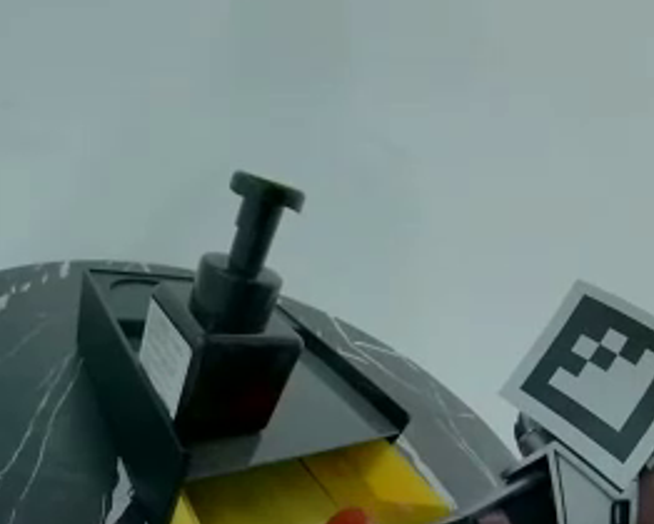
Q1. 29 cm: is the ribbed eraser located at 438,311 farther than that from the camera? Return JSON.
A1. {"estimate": null}

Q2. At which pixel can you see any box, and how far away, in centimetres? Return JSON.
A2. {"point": [265, 505], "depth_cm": 22.1}

